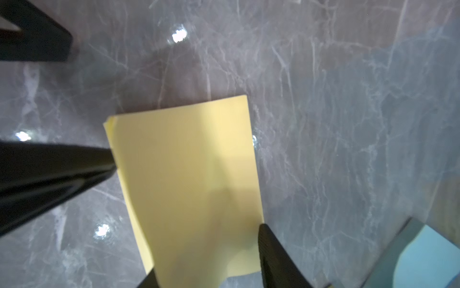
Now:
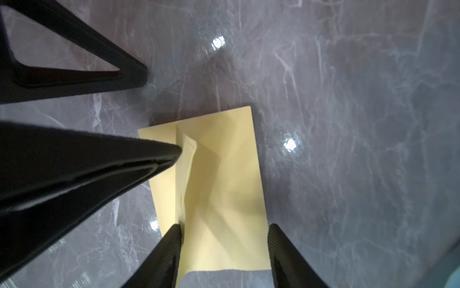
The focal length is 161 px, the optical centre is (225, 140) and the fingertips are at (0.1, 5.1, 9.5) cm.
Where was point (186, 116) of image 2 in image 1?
[168, 107]
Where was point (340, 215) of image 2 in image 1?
[322, 212]
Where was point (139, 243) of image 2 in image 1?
[96, 268]
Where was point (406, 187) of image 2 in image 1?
[373, 183]
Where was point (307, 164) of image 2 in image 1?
[297, 164]
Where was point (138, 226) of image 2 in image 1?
[96, 247]
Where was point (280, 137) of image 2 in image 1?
[273, 137]
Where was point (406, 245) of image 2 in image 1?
[369, 233]
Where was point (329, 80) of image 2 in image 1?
[320, 83]
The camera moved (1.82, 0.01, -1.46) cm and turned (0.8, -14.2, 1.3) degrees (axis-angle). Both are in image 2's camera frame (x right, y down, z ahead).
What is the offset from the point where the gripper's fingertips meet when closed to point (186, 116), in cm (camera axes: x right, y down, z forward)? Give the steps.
Same point in image 1: (168, 107)
Lens distortion: small
Without the rotation = (168, 107) rotated by (-0.8, 14.2, -1.3) degrees = (210, 112)
Shift in x = 210 - 186 = 24 px
Pixels from centre = 210 - 225 = -15 px
Depth = (focal length * move right - pixels from centre * move ahead) / shift = (161 * 1.82 - (-15) * (-1.46)) / 24 = (293.02 - 21.9) / 24 = 271.12 / 24 = 11.3 cm
Right of the camera = (x - centre x) * depth / focal length = (186 - 225) * 11.3 / 161 = -2.7 cm
Down from the camera = (y - centre y) * depth / focal length = (116 - 140) * 11.3 / 161 = -1.7 cm
Offset = (right, down, depth) - fingertips = (-2.7, -1.7, 11.3) - (0.1, 5.1, 9.5) = (-2.8, -6.8, 1.8) cm
Would the fingertips close on that exact spot? no
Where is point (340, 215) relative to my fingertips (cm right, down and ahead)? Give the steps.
Same point in image 1: (322, 212)
Lens distortion: small
Without the rotation = (322, 212) rotated by (-0.8, 14.2, -1.3) degrees = (391, 228)
Shift in x = 391 - 340 = 51 px
Pixels from centre = 391 - 225 = 166 px
Depth = (focal length * move right - pixels from centre * move ahead) / shift = (161 * 1.82 - 166 * (-1.46)) / 51 = (293.02 - (-242.36)) / 51 = 535.38 / 51 = 10.5 cm
Right of the camera ≈ 7.6 cm
Down from the camera ≈ 4.6 cm
Offset = (right, down, depth) - fingertips = (7.6, 4.6, 10.5) - (0.1, 5.1, 9.5) = (7.5, -0.5, 1.0) cm
Would the fingertips close on that exact spot? no
